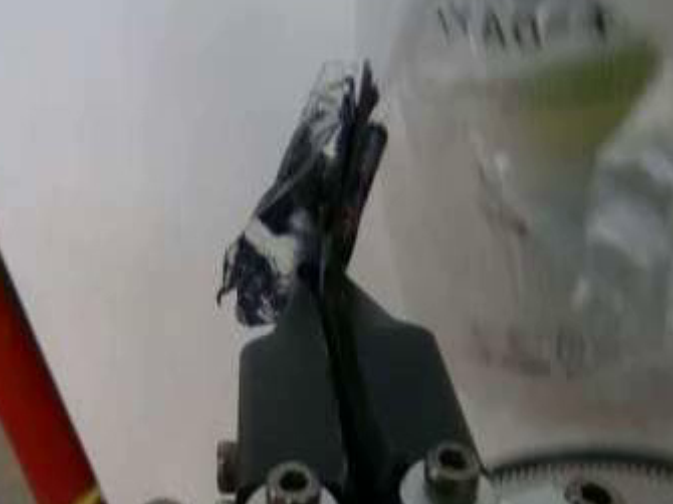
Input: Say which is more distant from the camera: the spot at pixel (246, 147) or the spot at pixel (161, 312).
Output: The spot at pixel (161, 312)
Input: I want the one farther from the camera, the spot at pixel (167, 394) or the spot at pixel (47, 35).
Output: The spot at pixel (167, 394)
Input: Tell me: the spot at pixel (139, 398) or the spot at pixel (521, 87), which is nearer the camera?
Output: The spot at pixel (521, 87)
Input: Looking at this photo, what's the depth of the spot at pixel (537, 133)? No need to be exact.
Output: 43 centimeters
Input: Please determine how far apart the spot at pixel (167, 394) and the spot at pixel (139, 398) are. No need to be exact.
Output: 6 centimeters
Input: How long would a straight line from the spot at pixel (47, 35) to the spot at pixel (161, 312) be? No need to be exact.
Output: 26 centimeters
